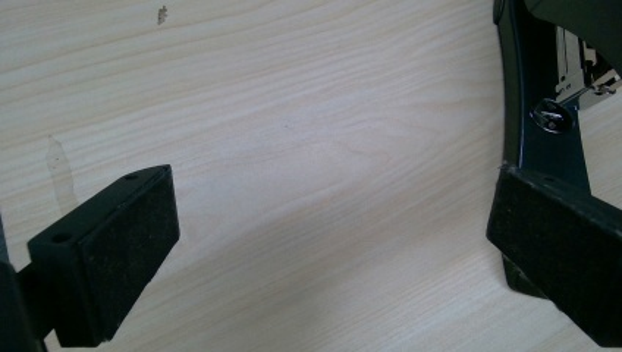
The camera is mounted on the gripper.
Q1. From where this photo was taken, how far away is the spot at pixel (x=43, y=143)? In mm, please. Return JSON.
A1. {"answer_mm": 174}

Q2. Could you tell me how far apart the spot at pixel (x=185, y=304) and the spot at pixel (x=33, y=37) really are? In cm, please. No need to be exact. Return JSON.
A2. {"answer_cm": 19}

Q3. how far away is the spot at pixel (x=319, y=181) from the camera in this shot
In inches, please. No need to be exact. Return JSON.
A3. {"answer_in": 7}

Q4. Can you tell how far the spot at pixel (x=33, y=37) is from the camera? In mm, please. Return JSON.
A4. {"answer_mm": 193}

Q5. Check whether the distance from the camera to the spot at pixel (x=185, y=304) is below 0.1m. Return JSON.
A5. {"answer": false}

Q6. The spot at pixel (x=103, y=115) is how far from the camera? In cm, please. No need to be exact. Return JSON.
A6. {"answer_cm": 18}

